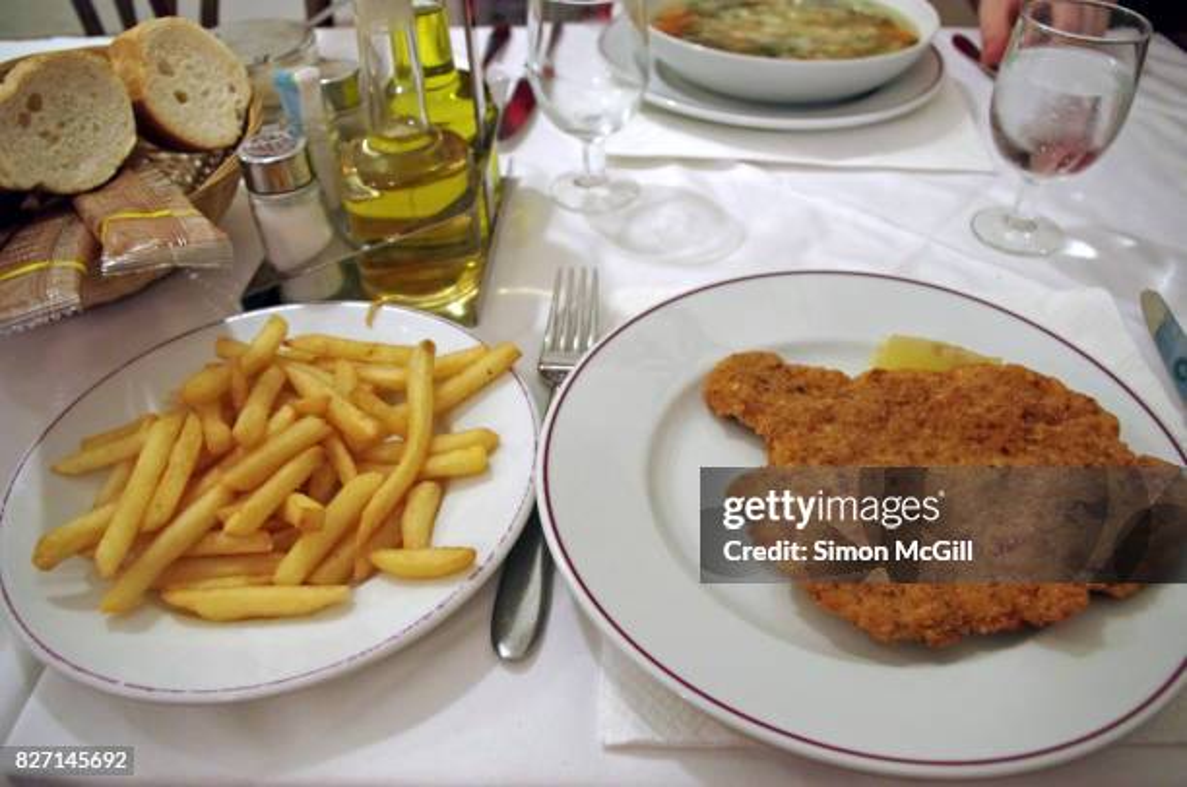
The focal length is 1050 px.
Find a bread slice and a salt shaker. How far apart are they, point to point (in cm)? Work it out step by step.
Bread slice: at (183, 84), depth ≈ 55.2 cm
Salt shaker: at (288, 210), depth ≈ 49.9 cm
Gap in the image plane ≈ 10.4 cm
Depth gap = 55.2 - 49.9 = 5.3 cm
Total distance = sqrt(gap in the image plane^2 + depth gap^2) = sqrt(10.4^2 + 5.3^2) = 11.7 cm
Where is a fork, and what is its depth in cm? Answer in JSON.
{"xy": [530, 547], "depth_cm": 39.6}
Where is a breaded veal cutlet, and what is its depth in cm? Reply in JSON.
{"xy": [926, 439], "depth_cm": 39.5}
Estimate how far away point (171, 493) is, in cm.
38.1
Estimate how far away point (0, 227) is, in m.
0.487
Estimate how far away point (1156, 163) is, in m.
0.616
